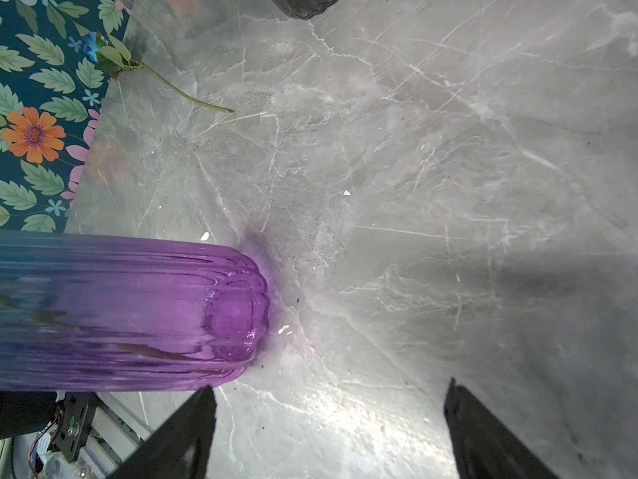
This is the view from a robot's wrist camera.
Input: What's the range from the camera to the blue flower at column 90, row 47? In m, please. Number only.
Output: 0.642
